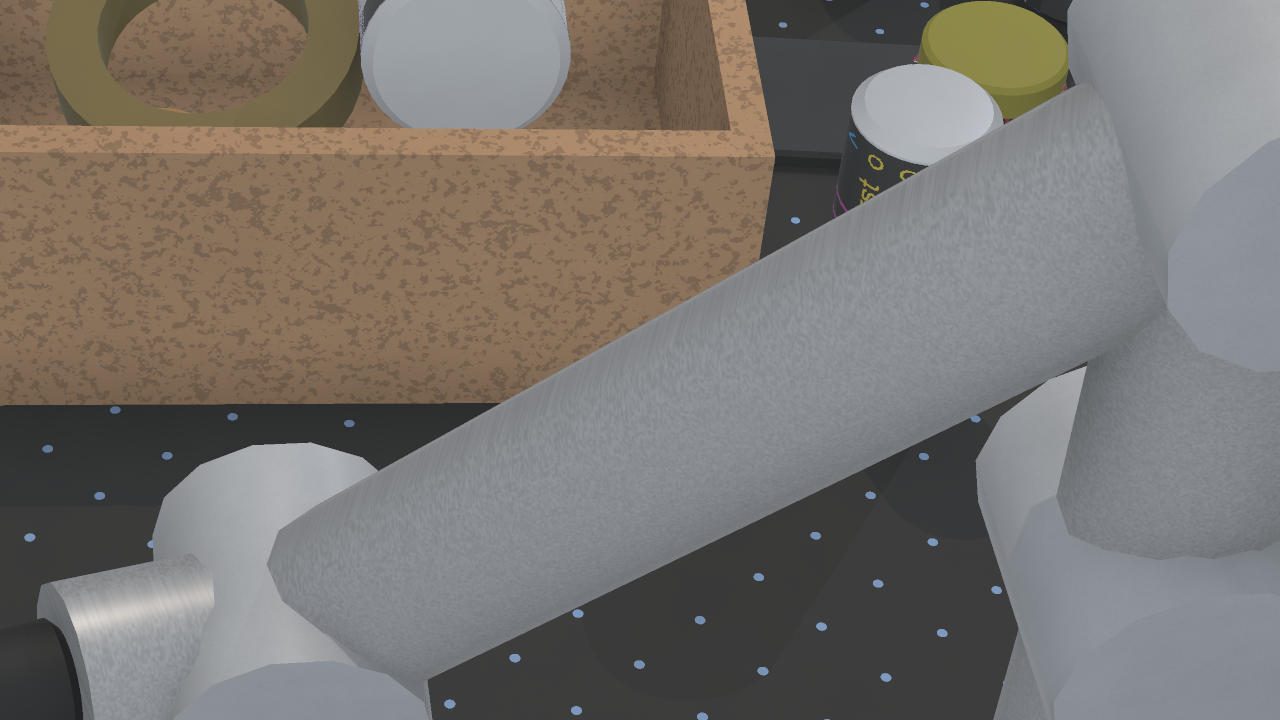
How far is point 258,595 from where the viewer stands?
821 millimetres

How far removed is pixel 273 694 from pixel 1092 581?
241mm

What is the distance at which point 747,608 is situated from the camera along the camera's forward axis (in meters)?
0.977

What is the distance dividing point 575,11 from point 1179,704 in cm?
49.8

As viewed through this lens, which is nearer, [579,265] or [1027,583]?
[1027,583]

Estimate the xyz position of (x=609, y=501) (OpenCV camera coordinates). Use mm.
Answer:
(-8, 38, 749)

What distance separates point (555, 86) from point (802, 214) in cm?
16.4

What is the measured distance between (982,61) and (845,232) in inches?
14.05

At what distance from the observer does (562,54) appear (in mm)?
992

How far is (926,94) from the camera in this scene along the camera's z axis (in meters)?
0.974

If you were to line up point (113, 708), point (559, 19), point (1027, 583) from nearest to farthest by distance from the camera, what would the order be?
point (1027, 583) → point (113, 708) → point (559, 19)

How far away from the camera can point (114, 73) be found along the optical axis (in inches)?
45.23

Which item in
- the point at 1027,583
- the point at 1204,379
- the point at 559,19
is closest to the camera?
the point at 1204,379

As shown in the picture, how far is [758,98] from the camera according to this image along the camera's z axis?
98.7 centimetres

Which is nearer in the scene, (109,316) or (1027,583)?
(1027,583)

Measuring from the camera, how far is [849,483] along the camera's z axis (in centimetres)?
102.4

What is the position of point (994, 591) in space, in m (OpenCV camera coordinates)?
(0.125, 0.082, 0.993)

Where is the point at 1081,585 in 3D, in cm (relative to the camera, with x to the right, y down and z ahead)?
(11.5, 5.9, 73.1)

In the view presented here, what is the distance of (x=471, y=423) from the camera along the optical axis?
0.793 meters

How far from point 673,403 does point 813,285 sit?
2.06 inches

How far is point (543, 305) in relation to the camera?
3.298 ft

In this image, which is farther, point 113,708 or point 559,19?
point 559,19

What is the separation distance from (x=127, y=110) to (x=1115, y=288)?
451mm
